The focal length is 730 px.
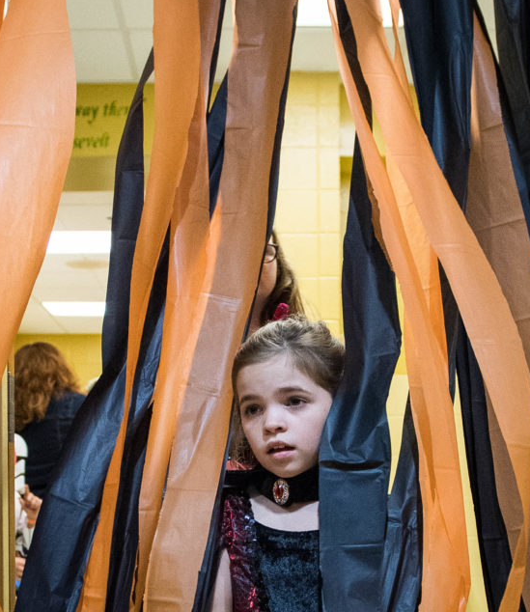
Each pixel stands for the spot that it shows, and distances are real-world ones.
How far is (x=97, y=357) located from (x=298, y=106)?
5.76 meters

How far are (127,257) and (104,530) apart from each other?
262 millimetres

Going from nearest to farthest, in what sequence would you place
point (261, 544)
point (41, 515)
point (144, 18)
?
point (41, 515) → point (261, 544) → point (144, 18)

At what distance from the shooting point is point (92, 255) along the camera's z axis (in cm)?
509

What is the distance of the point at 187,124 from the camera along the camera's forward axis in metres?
0.71

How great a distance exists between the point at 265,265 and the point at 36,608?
0.70 metres

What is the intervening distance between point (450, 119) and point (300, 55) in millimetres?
2360

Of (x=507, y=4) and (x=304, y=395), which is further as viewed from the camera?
(x=304, y=395)

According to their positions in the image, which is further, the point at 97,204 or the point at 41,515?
the point at 97,204

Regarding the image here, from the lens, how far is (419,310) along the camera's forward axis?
64 cm

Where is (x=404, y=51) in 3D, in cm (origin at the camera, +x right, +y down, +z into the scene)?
(54, -99, 283)

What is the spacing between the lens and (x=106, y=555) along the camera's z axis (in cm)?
66

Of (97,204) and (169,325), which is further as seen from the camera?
(97,204)

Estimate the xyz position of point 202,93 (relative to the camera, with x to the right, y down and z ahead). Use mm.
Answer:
(-66, -223, 766)

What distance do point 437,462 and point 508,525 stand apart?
0.09 meters

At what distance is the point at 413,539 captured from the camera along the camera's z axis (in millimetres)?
694

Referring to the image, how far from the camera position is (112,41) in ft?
9.21

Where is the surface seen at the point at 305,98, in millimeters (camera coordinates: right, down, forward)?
(166, -849, 2995)

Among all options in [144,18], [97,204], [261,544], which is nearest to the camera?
[261,544]

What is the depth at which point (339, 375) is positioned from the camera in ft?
3.02

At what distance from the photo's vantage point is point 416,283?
2.15ft

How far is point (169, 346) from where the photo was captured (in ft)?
2.32

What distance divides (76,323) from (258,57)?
7.51 meters
